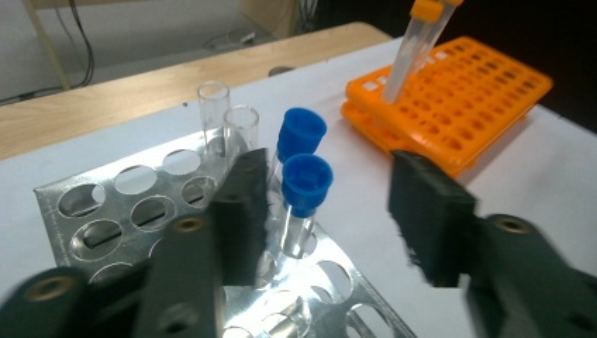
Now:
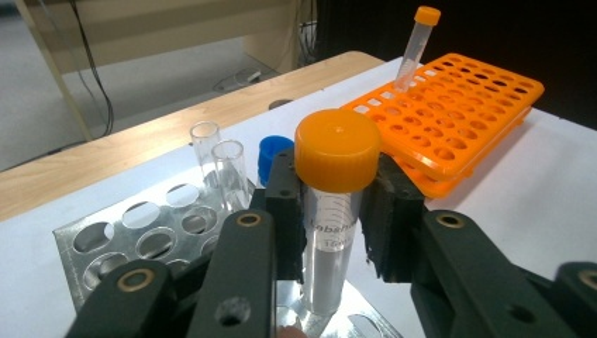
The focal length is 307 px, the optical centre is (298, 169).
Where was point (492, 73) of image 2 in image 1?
[502, 64]
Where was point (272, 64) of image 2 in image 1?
[268, 26]
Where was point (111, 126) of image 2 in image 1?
[91, 74]
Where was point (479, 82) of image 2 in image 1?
[489, 71]
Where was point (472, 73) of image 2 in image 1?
[483, 62]
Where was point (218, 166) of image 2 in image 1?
[227, 134]
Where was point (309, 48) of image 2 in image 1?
[307, 14]
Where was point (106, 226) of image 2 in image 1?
[94, 188]
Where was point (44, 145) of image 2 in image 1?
[14, 87]
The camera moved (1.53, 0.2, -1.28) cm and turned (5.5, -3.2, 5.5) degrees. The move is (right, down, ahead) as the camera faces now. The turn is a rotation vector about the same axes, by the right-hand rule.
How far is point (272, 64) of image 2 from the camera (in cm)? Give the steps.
Match in image 1: (268, 26)
Lens distortion: small
Corrected for the turn = (268, 26) rotated by (-5.5, 3.2, -5.5) degrees = (274, 64)
Disparity in x = 274 - 272 = 2 px, too small to triangulate
Depth by eye ≈ 202.1 cm
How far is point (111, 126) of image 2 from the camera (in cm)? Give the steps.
Match in image 1: (91, 74)
Lens distortion: small
Corrected for the turn = (91, 74) rotated by (-5.5, 3.2, -5.5) degrees = (113, 126)
Disparity in x = 113 - 111 = 2 px, too small to triangulate
Depth by eye ≈ 146.9 cm
